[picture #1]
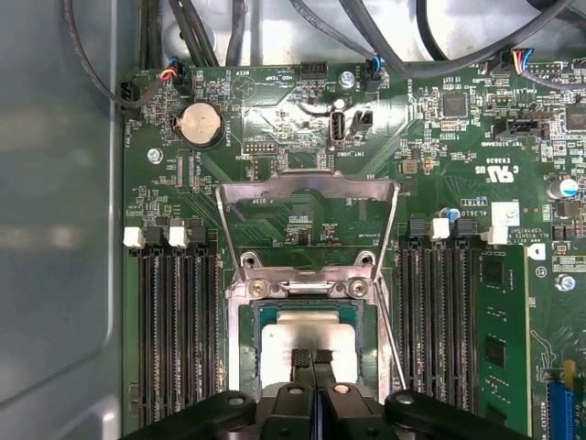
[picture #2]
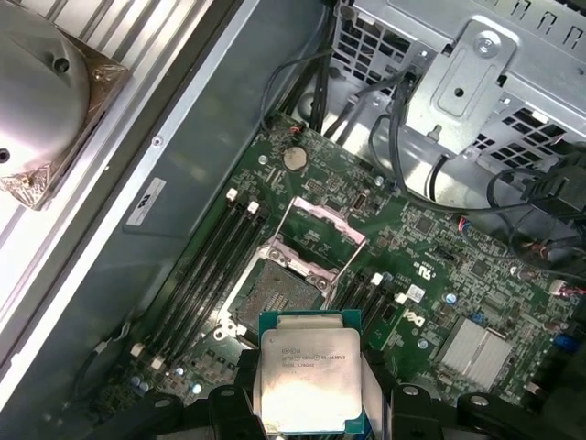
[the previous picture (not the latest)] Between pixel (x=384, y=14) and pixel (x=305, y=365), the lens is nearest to pixel (x=305, y=365).
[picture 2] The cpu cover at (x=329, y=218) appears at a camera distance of 30.7 cm.
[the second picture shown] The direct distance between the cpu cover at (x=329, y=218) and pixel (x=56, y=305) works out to 20.5 cm.
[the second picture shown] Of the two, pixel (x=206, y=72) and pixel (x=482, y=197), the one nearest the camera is pixel (x=206, y=72).
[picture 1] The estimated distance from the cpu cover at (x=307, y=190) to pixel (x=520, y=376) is 11.6 cm.
